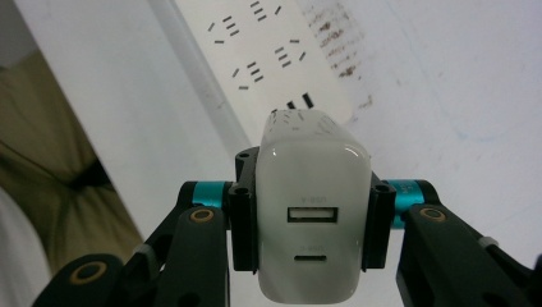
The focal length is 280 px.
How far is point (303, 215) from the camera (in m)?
0.08
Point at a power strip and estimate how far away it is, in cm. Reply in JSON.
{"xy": [258, 47], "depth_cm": 22.1}
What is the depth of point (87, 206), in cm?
39.1
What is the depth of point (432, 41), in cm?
24.9
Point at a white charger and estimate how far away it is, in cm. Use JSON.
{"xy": [313, 165], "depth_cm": 7.1}
